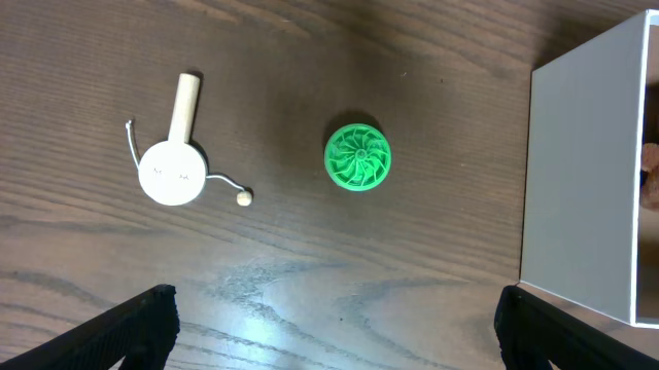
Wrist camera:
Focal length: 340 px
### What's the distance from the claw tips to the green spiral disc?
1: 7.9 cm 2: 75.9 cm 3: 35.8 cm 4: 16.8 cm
4

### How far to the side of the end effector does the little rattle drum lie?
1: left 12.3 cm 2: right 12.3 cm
1

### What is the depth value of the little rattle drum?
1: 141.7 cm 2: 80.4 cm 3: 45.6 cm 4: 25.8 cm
4

